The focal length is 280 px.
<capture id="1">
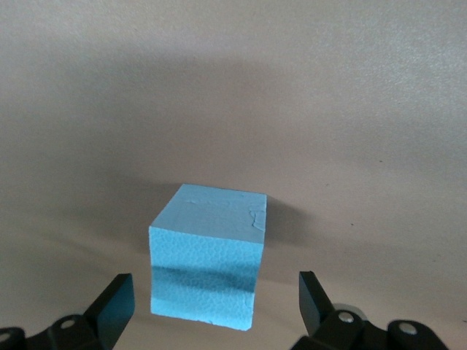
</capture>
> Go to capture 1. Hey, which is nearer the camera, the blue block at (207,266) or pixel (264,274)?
The blue block at (207,266).
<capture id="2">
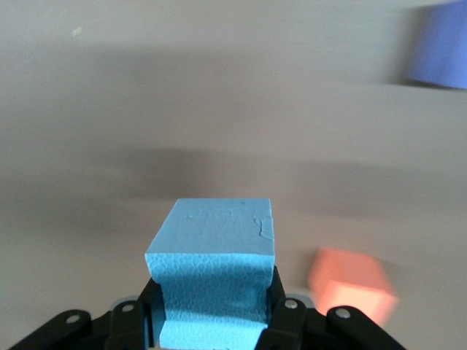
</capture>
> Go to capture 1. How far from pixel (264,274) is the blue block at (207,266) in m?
0.089 metres.
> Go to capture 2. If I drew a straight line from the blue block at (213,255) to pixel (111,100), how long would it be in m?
0.236 metres.
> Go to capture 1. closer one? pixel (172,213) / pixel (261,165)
Pixel (172,213).
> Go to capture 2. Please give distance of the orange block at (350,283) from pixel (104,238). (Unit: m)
0.315 metres.
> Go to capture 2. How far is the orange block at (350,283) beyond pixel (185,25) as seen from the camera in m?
0.049 metres.
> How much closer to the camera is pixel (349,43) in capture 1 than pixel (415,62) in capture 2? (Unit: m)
0.094 metres.
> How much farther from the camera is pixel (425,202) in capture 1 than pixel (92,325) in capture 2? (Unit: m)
0.075 metres.
